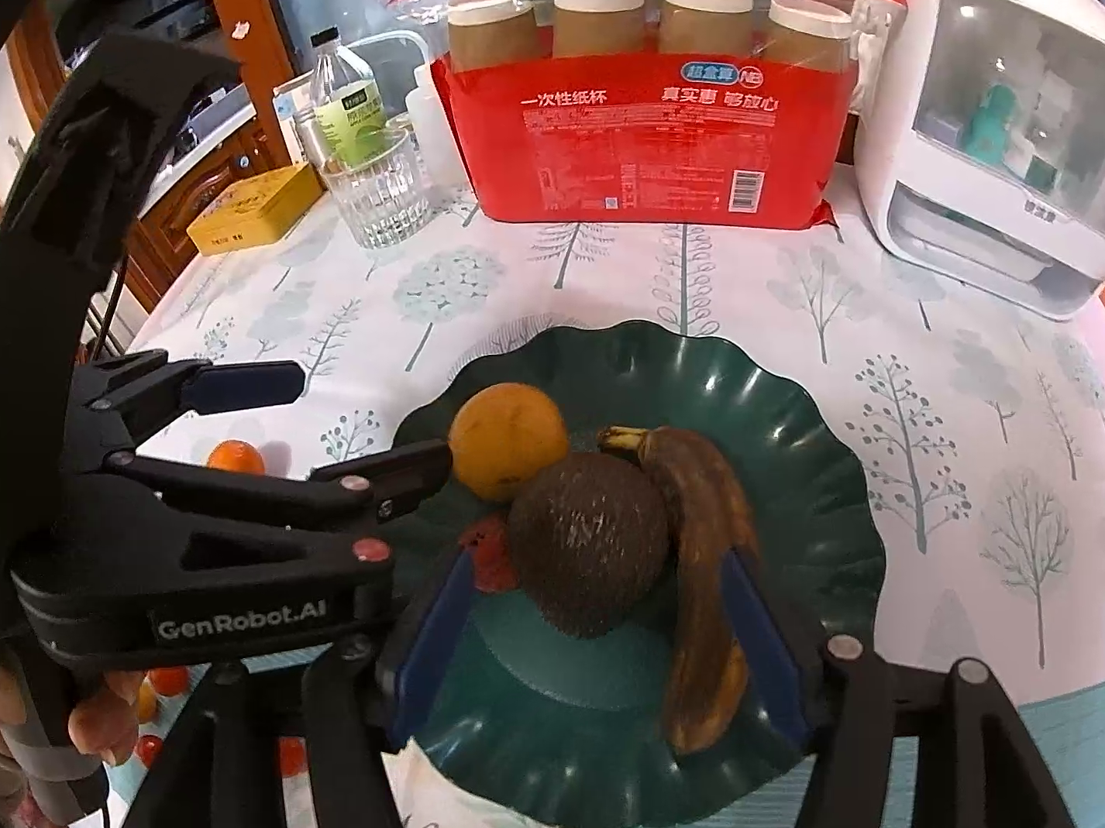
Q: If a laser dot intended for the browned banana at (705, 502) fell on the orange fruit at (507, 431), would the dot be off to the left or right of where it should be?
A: Left.
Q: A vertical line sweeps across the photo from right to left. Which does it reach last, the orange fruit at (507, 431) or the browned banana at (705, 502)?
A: The orange fruit.
